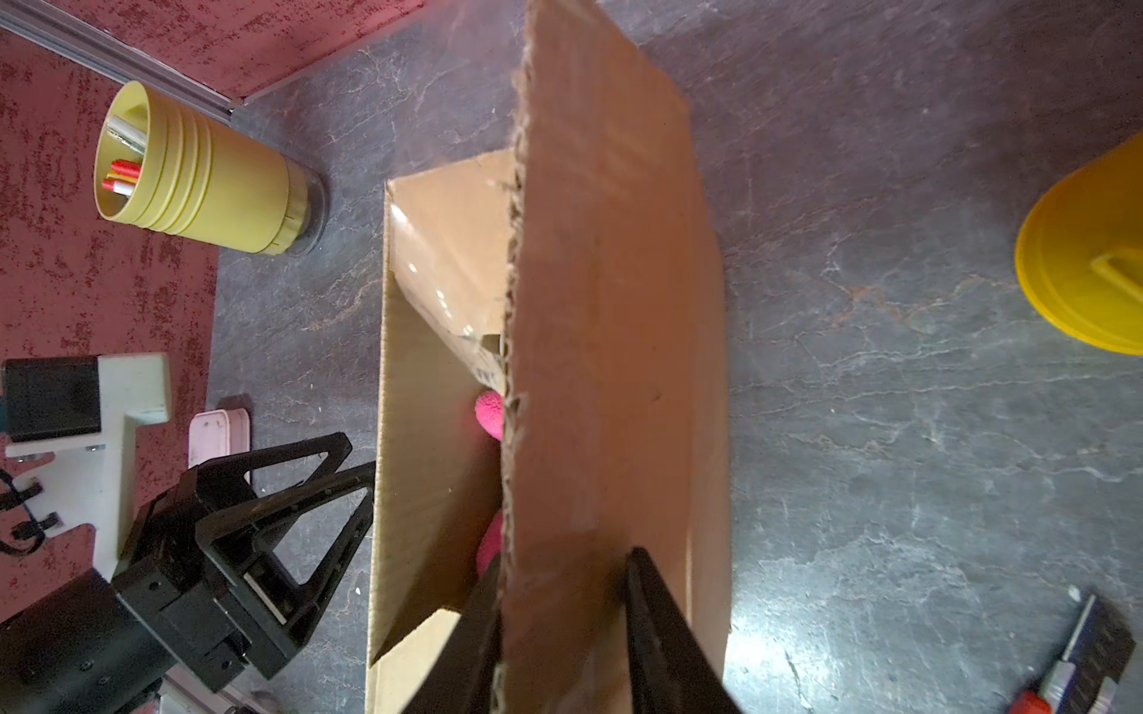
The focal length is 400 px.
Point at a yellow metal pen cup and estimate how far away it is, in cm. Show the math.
Position in the image: (220, 191)
Edge pixels: (182, 236), (234, 131)
Apparent size = √((234 − 182)² + (236 − 131)²) = 117 px
True size ≈ 10.6 cm
Depth = focal length × true size / apparent size = 400 × 10.6 / 117 = 36.2 cm
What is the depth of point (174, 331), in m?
0.582
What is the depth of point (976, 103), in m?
0.219
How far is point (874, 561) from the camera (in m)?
0.225
